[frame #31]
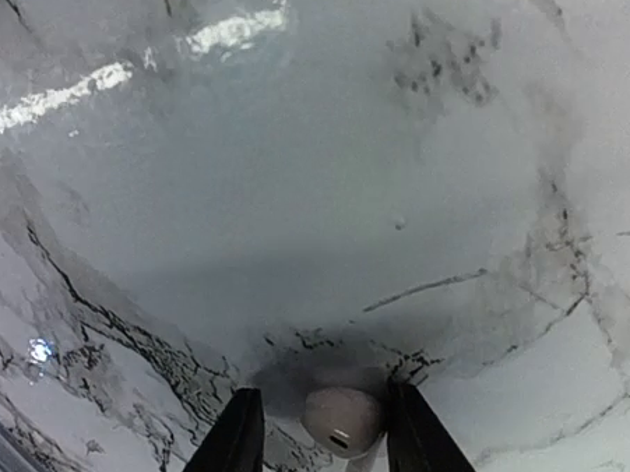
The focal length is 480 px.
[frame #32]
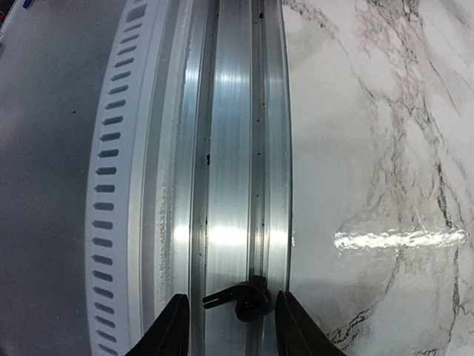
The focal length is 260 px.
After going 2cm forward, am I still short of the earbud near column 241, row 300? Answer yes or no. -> No.
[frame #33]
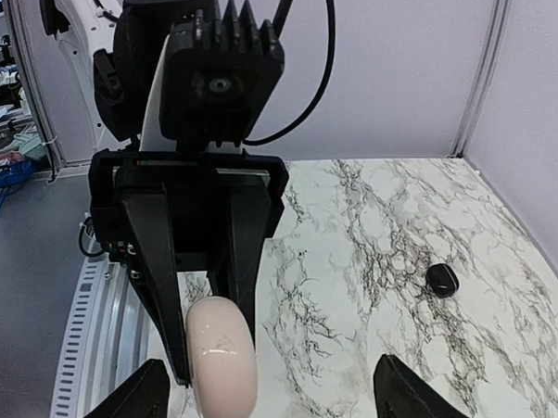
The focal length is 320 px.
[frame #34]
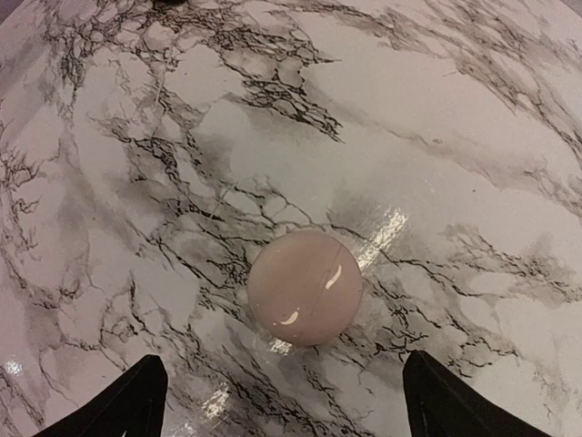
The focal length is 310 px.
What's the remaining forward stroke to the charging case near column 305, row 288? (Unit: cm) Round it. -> 4cm.
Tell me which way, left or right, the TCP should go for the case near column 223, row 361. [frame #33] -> Left.
